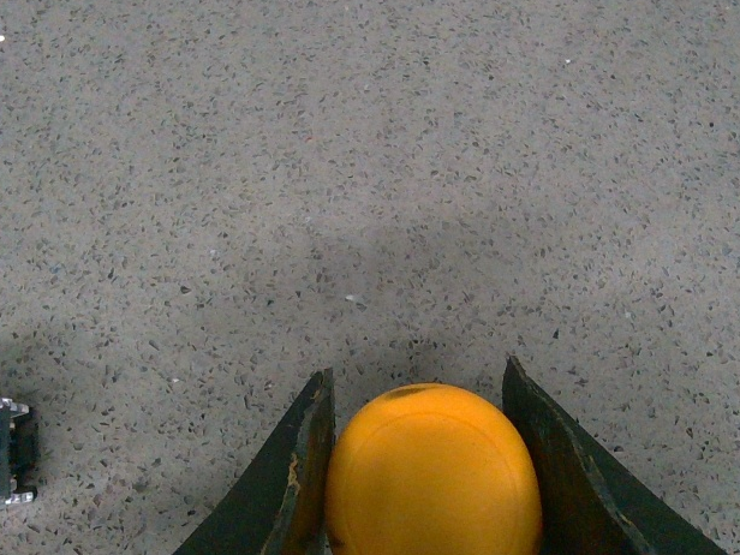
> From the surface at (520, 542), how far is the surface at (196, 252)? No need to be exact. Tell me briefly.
~6 in
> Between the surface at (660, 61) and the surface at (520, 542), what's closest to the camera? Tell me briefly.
The surface at (520, 542) is closer to the camera.
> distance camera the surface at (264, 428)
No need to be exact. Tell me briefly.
Around 6 in.
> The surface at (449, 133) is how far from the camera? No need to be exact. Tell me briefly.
Its depth is about 8 in.
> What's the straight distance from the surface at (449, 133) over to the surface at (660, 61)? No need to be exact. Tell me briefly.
My estimate is 4 in.
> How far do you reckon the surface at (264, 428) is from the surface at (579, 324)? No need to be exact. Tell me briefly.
Around 4 in, point to point.
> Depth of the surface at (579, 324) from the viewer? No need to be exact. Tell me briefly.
Approximately 7 in.
